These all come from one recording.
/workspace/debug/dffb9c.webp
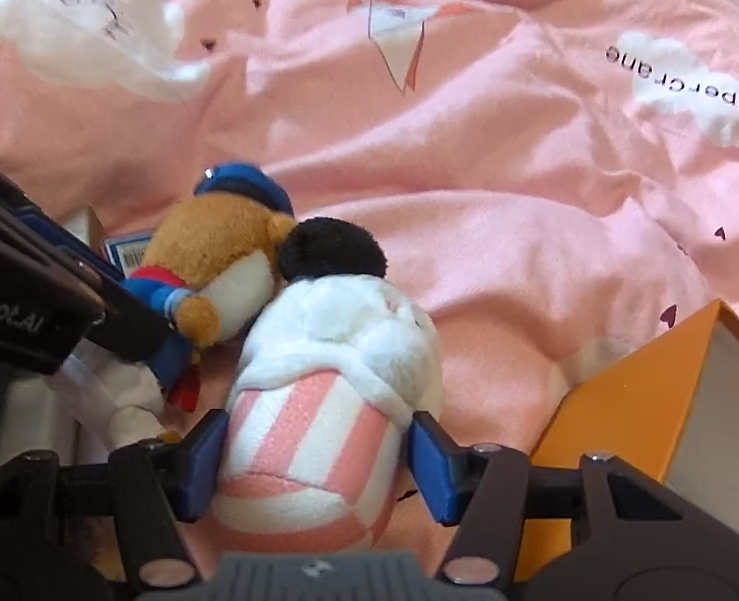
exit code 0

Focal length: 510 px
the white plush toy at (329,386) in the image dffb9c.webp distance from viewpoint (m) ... 0.13
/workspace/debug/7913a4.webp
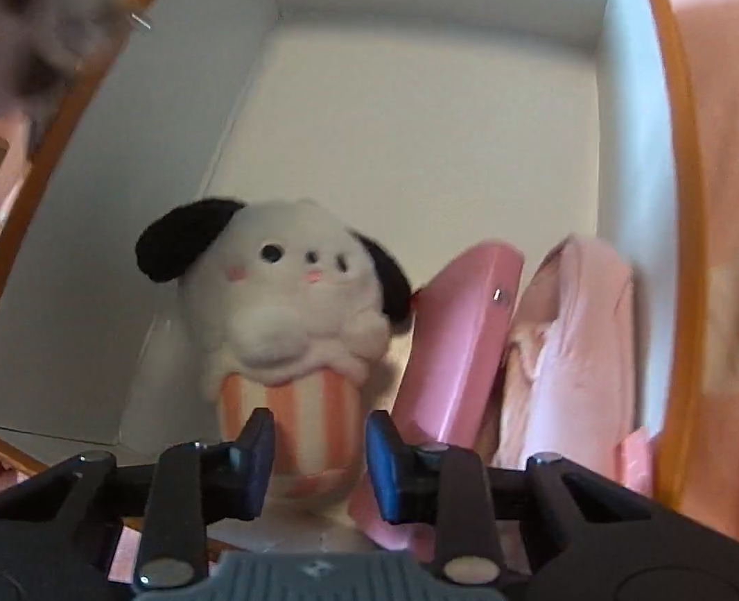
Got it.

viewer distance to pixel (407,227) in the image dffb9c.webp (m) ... 0.27
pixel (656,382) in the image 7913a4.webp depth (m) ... 0.13
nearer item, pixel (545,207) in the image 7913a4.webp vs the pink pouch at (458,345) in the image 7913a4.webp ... pink pouch at (458,345) in the image 7913a4.webp
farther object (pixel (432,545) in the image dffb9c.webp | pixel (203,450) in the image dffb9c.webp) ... pixel (432,545) in the image dffb9c.webp
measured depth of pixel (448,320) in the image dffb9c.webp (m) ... 0.25
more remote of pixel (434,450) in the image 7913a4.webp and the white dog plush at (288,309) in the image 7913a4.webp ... white dog plush at (288,309) in the image 7913a4.webp
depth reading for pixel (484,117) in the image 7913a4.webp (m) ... 0.27
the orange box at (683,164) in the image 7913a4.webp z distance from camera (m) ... 0.14
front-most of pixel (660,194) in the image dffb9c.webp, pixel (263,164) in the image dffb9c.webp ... pixel (263,164) in the image dffb9c.webp
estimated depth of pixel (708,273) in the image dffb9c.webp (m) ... 0.33
